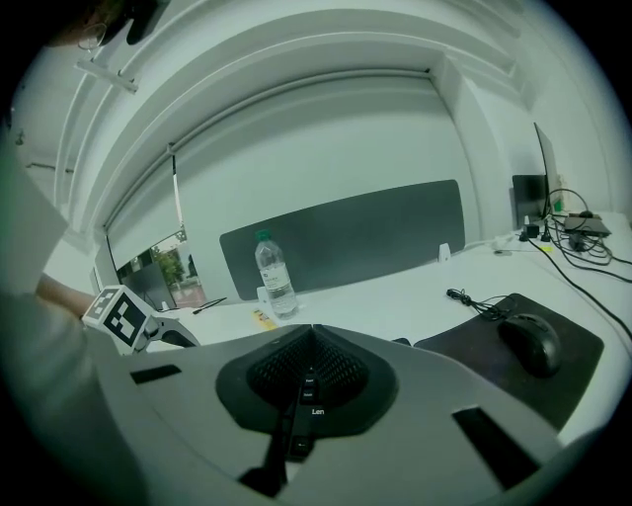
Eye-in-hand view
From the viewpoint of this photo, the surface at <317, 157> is 62 centimetres away.
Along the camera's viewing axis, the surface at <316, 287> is 44 centimetres out.
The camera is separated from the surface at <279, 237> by 42 centimetres.
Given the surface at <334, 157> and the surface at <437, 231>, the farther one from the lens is the surface at <334, 157>.
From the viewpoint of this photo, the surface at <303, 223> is 41 centimetres away.
